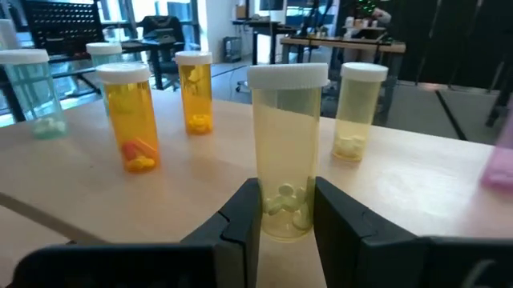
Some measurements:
If you slide a sheet of paper down over the printed photo from its top edge, which of the pink bottle at (498, 175) or the white cap at (280, 76) gets hidden first?
Answer:
the white cap
Suppose someone rolled the pink bottle at (498, 175) directly at the white cap at (280, 76). Would it head toward the left or right of the photo?
Answer:
left
Which direction, left or right, would you tug the pink bottle at (498, 175) to get it farther from the middle of the image?
Answer:
right
To line the yellowish bottle at (193, 60) up vertically with the white cap at (280, 76) in the picture, must the yellowish bottle at (193, 60) slide to the right?
Answer:
yes
If this photo were rotated 180 degrees, which would then sit nearer the bottom edge, the pink bottle at (498, 175) or the white cap at (280, 76)?
Answer:
the white cap
Pulled directly away from the camera, would the yellowish bottle at (193, 60) lead the way ahead of the white cap at (280, 76)?
Answer:
yes
